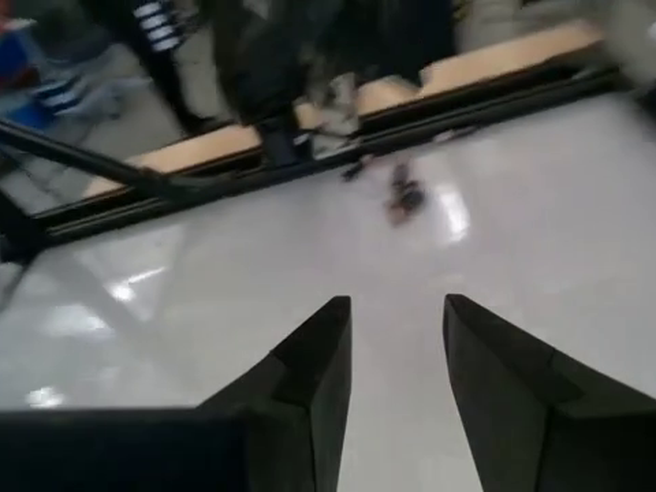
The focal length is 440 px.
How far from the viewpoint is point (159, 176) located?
0.527 m

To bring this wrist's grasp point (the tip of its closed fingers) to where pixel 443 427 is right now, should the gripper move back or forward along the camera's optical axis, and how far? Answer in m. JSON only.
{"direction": "forward", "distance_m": 0.168}

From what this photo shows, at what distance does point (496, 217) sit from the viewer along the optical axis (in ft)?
1.278

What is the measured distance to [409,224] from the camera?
0.418 metres

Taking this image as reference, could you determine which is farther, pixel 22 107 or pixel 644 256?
pixel 22 107

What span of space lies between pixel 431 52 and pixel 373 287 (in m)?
0.189

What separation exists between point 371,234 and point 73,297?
0.340m

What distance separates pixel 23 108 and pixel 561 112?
366.7 centimetres

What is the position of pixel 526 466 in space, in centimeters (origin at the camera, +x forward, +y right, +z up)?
(6.3, 2.9, -3.3)

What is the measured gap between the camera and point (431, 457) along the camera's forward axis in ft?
0.872

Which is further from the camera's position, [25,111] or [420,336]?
[25,111]

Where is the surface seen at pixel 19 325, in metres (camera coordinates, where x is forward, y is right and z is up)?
(0.499, -0.334, -0.087)

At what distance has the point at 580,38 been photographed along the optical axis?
54.1cm

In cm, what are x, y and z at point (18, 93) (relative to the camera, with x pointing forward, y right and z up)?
(313.4, -210.8, 104.2)

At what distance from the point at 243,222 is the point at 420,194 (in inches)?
7.85

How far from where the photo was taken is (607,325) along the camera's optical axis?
0.941 feet

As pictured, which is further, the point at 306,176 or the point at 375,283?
the point at 306,176

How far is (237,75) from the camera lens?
0.418m

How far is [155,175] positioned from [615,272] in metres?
0.475

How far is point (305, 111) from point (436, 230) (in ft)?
0.706

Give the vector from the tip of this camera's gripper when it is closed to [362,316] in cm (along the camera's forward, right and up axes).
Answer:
(25.1, 1.1, -3.9)

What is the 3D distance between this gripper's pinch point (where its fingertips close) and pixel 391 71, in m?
0.224

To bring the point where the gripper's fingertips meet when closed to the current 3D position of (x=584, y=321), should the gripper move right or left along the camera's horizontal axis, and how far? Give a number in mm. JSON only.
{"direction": "right", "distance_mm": 160}

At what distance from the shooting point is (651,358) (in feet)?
0.862

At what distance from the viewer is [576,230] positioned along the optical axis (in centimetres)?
35.1

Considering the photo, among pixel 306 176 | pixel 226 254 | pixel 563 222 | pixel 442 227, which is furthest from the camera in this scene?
pixel 306 176

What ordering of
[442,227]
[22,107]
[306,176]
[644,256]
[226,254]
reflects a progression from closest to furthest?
[644,256]
[442,227]
[226,254]
[306,176]
[22,107]
